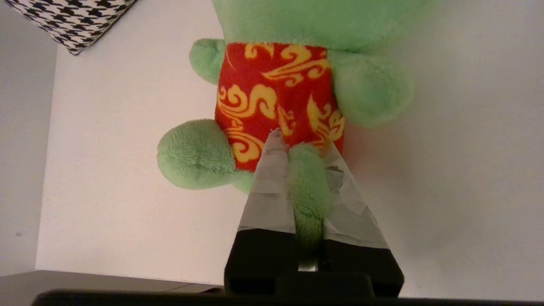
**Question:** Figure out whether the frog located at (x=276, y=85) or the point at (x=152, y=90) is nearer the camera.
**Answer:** the frog located at (x=276, y=85)

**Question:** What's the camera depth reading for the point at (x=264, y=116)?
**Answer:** approximately 0.139 m

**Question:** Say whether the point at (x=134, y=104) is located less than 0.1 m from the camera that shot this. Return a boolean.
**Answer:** false

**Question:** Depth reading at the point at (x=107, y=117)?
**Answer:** approximately 0.327 m

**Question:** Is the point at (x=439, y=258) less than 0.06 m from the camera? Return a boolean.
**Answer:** false

